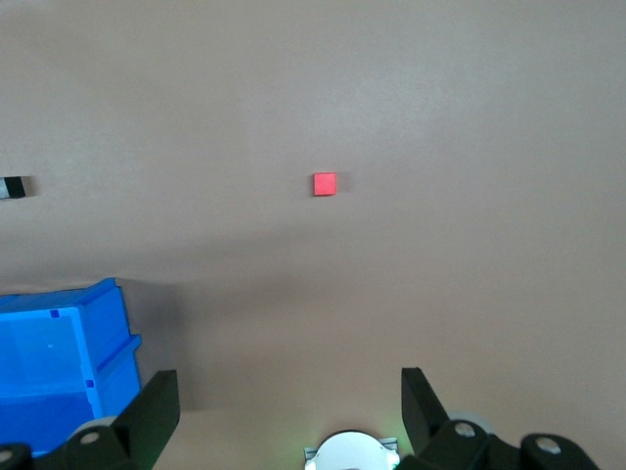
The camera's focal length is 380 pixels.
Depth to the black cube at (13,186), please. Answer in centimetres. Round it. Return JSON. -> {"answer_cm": 65}
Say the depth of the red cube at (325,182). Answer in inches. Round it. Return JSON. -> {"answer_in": 25}
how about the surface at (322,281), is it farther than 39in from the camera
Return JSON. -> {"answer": false}
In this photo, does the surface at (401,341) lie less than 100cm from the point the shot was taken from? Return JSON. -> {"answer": true}
